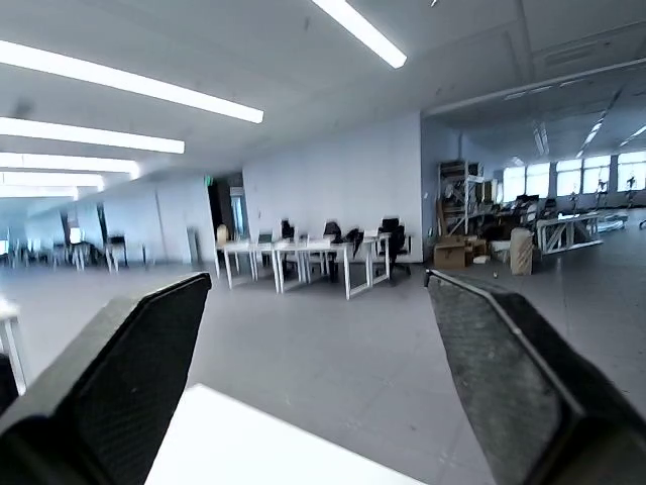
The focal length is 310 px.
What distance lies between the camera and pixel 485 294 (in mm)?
69

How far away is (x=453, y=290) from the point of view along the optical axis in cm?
8.1

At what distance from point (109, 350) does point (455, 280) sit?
0.262 ft

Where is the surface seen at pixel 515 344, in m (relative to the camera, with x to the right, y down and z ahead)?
(0.037, 0.016, 0.059)

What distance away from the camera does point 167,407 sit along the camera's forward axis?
72 millimetres

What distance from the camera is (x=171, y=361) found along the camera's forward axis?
0.075 meters

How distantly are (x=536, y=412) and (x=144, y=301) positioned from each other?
80mm

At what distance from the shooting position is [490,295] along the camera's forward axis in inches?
2.69

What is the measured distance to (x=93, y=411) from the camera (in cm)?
5.2

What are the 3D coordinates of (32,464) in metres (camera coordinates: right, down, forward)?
(-0.044, 0.031, 0.046)

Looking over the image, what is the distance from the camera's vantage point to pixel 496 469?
64 millimetres

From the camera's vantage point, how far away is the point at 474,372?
72 mm

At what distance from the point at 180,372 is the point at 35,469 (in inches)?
1.32

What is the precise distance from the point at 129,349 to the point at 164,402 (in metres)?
0.018

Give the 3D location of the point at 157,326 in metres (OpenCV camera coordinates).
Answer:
(-0.037, 0.015, 0.070)

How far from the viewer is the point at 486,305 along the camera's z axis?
2.65 inches

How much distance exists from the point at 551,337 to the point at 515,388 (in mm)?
12
